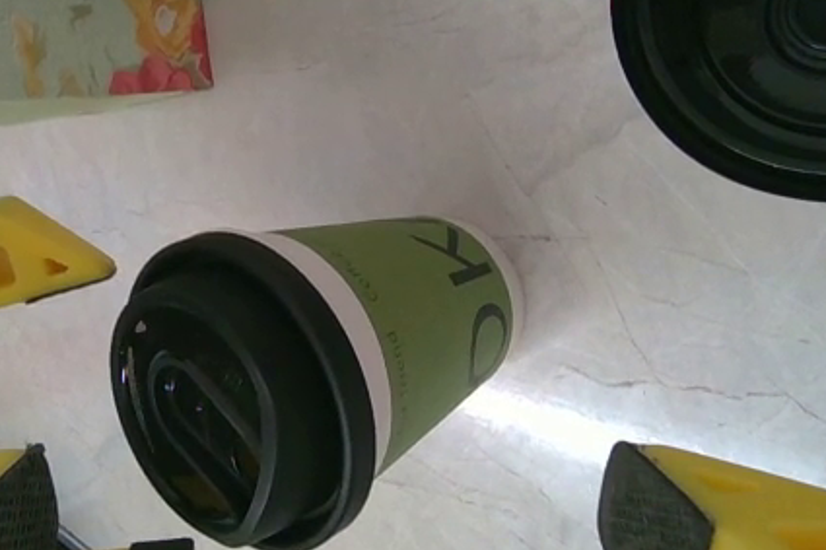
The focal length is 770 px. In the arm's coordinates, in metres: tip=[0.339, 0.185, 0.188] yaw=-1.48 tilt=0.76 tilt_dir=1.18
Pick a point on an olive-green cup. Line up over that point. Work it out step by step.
Olive-green cup: pixel (430, 313)
Where the gripper would land: (711, 251)
Offset right in the picture ~ -0.054 m
Offset up in the picture ~ -0.013 m
Picture right, in the arm's axes = (cos(yaw), sin(yaw)) = (cos(-1.48), sin(-1.48)) = (0.091, -0.996)
Picture up, in the arm's axes = (-sin(yaw), cos(yaw)) = (0.996, 0.091)
Move = offset right * picture right + offset up * picture up = -0.054 * (0.091, -0.996) + (-0.013) * (0.996, 0.091) = (-0.018, 0.053) m
Goal = tip + move = (0.339, 0.185) + (-0.018, 0.053) = (0.321, 0.238) m
Distance to move = sqrt((-0.018)**2 + 0.053**2) = 0.056 m
Lined up before the move (within 0.02 m)? 0.056 >= 0.02, so no
